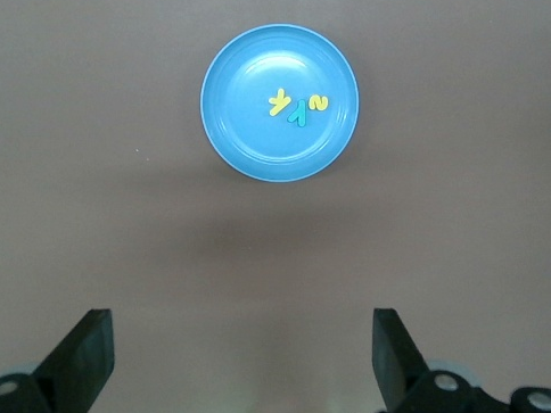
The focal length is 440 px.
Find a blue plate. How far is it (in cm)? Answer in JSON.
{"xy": [247, 140], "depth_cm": 57.7}
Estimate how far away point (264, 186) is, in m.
0.597
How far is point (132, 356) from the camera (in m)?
0.641
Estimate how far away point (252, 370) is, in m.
0.651
